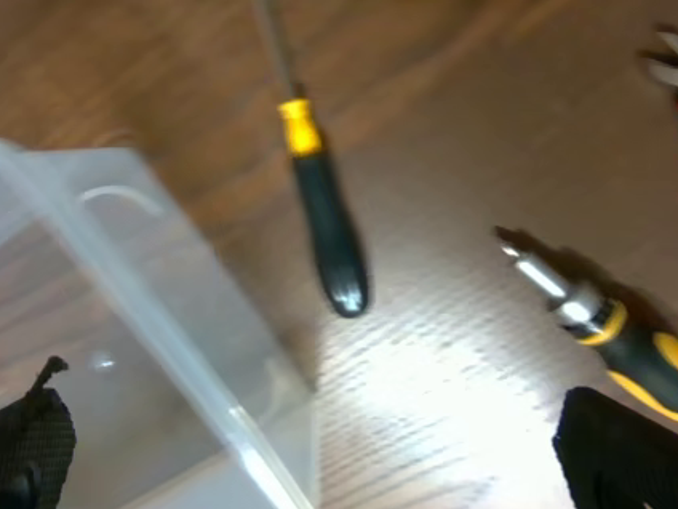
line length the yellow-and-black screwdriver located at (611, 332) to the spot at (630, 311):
3.1 centimeters
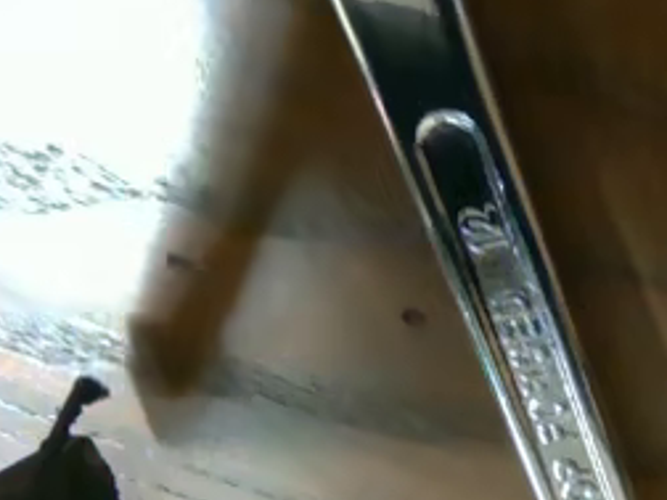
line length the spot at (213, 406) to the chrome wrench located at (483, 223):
4.3 centimeters
